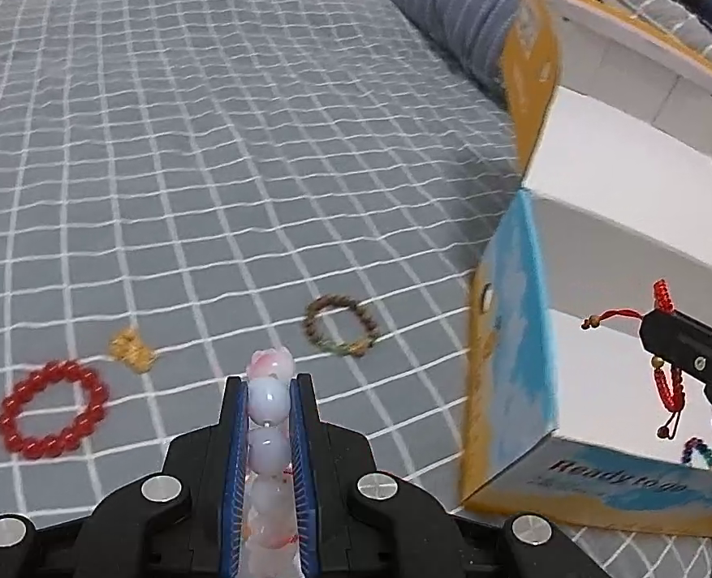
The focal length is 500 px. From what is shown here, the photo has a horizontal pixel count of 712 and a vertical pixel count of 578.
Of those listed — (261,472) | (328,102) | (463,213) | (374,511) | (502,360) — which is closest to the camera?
(374,511)

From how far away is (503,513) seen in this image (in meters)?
0.322

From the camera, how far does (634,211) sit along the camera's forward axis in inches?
16.53

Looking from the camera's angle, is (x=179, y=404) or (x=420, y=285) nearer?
(x=179, y=404)

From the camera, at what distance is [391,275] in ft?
1.482

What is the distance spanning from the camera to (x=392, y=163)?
609 mm

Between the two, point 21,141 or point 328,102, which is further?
point 328,102

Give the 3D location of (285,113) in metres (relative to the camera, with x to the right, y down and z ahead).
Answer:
(-0.089, -0.232, 0.629)

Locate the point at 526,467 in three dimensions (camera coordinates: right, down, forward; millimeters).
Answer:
(104, 104, 271)

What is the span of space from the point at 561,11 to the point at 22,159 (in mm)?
612

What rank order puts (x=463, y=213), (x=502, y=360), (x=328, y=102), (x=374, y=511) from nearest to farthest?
(x=374, y=511)
(x=502, y=360)
(x=463, y=213)
(x=328, y=102)

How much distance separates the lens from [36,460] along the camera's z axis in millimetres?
248

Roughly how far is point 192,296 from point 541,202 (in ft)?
0.975

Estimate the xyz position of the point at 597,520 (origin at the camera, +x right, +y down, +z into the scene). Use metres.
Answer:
(0.192, 0.174, 0.320)

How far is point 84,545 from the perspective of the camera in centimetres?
5.5

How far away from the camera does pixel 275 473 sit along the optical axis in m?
0.109

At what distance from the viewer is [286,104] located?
64.9 cm

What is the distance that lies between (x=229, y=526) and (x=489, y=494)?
10.89 inches

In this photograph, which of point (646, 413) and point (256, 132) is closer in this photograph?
point (646, 413)

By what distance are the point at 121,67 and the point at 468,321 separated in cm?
58.2

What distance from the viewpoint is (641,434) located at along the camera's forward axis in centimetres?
40.7

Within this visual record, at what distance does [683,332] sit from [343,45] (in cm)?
83.3

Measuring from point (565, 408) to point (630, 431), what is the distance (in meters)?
0.080
